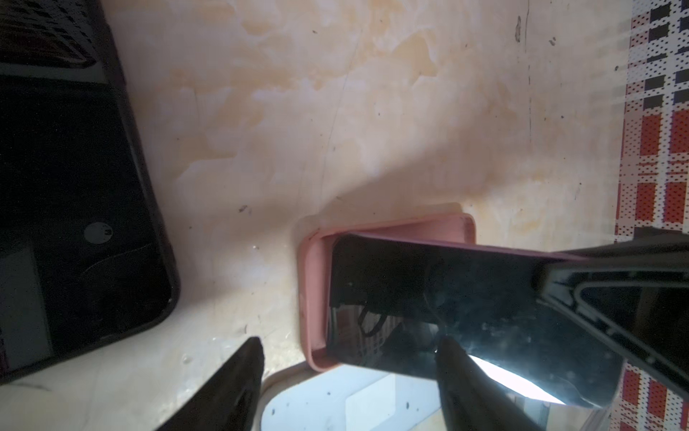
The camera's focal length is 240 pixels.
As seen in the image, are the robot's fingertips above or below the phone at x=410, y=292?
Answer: below
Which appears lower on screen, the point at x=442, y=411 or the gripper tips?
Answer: the point at x=442, y=411
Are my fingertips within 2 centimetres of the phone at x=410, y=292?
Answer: no
